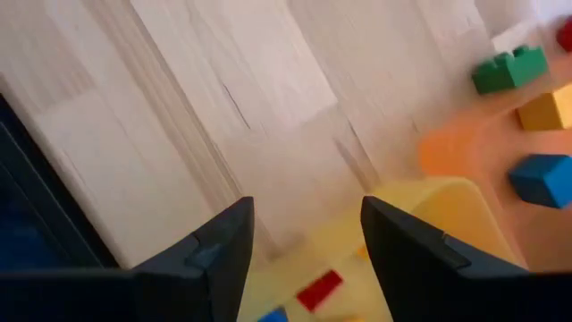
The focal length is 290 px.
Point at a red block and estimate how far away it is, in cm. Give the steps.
Location: (319, 288)
Opposite edges: (302, 305), (336, 271)
Apparent span = √((336 − 302)² + (305 − 271)²) = 48 px
Actual span ≈ 3.2 cm
Depth = focal length × actual span ÷ apparent span = 290 × 3.2 ÷ 48 = 19.3 cm
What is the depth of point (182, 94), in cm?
19.6
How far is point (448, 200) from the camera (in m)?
0.187
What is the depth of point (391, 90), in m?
0.223
